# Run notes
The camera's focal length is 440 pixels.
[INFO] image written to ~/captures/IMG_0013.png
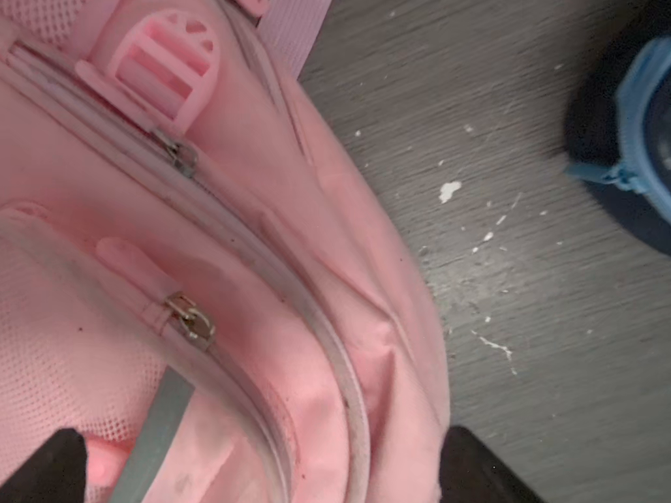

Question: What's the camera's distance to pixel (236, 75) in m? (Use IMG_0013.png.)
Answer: 0.140

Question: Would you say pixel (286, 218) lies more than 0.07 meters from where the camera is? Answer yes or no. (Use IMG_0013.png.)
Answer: yes

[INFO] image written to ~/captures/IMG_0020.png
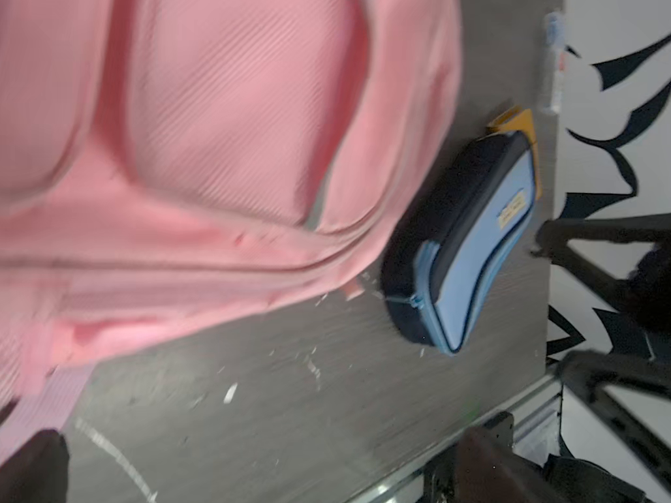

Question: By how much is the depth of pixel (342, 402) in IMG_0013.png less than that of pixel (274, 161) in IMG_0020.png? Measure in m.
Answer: 0.045

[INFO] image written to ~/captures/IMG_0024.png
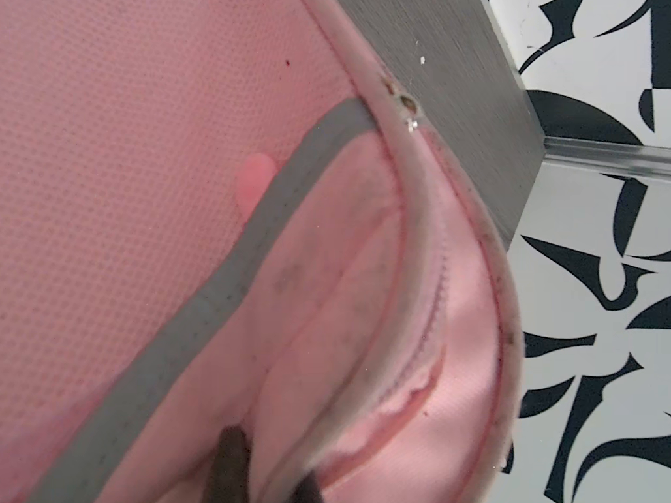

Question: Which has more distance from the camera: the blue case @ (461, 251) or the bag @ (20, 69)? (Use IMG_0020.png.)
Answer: blue case

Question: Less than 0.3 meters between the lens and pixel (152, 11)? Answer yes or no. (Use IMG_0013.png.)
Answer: yes

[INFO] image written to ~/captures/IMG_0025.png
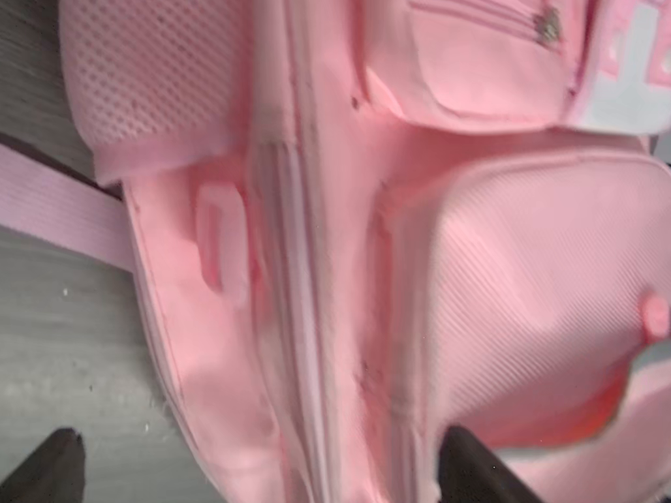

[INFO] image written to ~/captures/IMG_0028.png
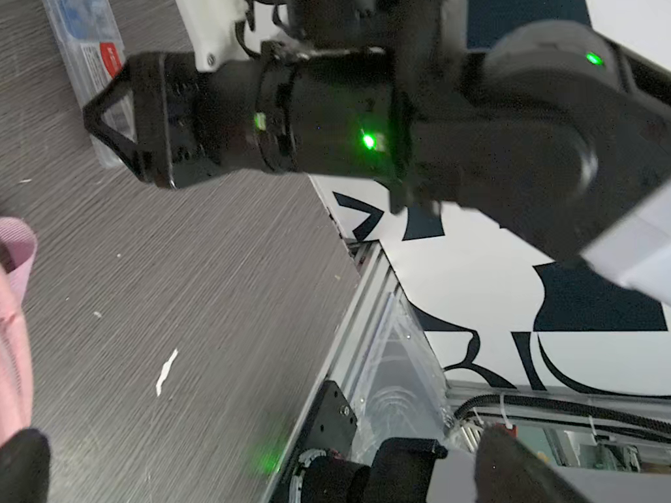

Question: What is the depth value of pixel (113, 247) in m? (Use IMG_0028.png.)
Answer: 0.304

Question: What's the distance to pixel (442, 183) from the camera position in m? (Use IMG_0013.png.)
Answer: 0.213

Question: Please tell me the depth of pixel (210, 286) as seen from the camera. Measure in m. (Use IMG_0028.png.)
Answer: 0.382

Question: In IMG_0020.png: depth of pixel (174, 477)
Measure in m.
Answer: 0.260

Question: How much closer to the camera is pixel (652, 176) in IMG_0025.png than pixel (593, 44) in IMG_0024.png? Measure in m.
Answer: 0.327

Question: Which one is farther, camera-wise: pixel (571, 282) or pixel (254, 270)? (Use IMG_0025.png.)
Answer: pixel (571, 282)

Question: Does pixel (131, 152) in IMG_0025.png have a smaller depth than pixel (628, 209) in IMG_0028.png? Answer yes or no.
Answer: yes

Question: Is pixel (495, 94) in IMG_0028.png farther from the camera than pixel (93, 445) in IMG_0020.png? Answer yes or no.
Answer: no

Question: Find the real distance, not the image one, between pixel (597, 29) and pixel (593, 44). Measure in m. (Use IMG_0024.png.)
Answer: 0.027

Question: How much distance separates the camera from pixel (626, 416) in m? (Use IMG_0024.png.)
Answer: 0.682

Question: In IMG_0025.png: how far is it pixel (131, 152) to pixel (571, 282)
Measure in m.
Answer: 0.175

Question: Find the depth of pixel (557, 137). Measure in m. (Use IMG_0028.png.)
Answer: 0.148

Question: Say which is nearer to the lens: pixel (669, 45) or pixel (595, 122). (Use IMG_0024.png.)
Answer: pixel (669, 45)

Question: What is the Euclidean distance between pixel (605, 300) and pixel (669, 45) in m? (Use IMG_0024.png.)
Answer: 0.336

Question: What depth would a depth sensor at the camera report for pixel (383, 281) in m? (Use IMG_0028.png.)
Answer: 0.650

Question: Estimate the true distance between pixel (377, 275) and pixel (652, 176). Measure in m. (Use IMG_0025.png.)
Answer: 0.173

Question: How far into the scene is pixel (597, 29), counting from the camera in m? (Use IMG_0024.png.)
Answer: 0.544

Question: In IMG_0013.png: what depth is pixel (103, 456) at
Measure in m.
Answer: 0.128

